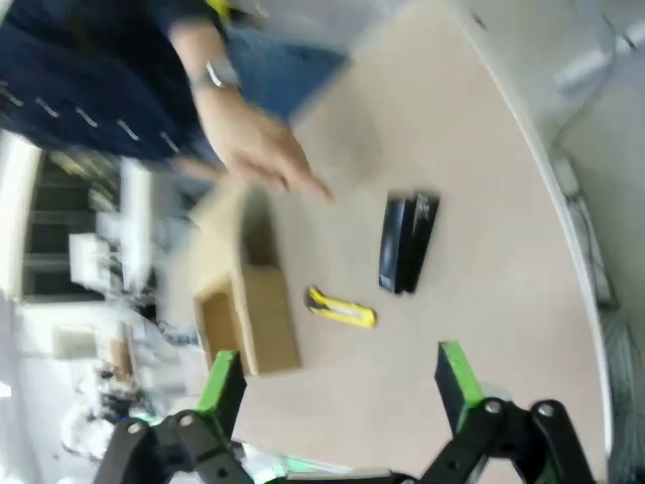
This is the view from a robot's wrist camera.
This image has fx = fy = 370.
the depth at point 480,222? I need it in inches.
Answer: approximately 13.5 inches
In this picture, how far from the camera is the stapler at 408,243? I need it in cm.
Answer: approximately 37.6 centimetres
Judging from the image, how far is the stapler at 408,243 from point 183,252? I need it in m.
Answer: approximately 0.866 metres
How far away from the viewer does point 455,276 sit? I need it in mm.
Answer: approximately 369 millimetres
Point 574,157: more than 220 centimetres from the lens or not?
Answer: no
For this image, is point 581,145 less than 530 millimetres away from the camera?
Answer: no
